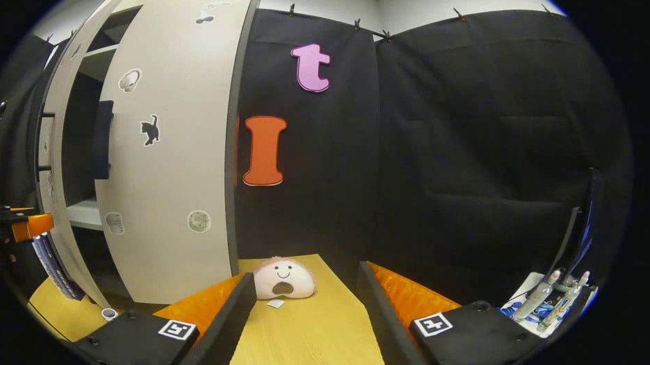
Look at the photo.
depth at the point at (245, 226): 84.4cm
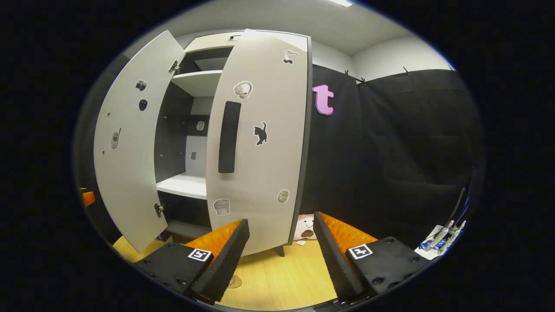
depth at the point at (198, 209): 59.2cm
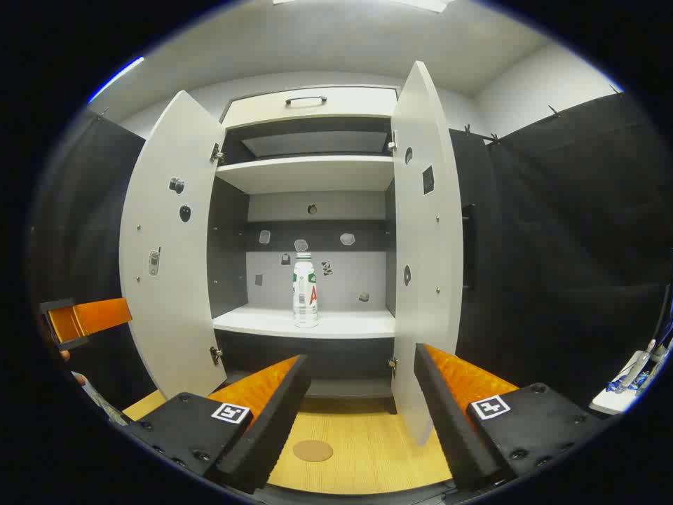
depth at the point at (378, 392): 51.0cm
